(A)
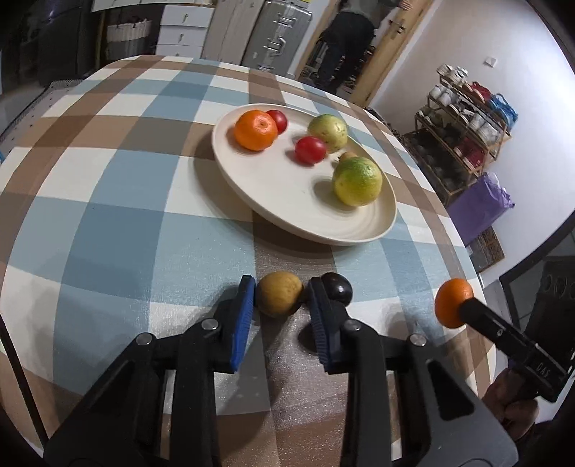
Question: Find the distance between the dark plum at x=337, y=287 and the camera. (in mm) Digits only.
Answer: 148

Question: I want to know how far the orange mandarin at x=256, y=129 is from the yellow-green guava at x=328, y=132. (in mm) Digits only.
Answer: 90

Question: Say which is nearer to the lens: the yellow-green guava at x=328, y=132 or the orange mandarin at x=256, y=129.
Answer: orange mandarin

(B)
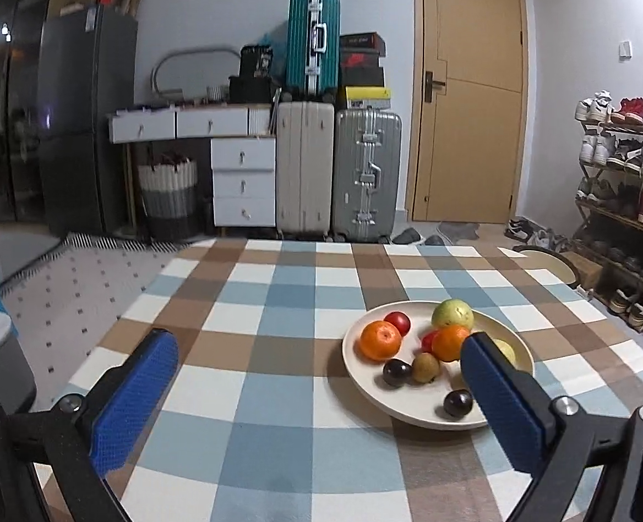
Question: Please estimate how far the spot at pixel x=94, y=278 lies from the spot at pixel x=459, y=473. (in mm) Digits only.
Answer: 1868

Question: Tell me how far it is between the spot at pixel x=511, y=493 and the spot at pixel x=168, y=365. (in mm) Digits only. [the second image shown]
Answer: 281

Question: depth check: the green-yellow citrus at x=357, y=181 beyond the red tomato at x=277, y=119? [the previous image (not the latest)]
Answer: No.

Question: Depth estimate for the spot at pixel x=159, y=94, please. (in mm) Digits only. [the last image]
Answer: 2065

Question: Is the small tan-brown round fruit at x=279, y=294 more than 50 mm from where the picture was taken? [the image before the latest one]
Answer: Yes.

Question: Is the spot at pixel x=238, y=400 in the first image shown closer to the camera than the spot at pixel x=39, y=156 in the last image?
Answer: Yes.

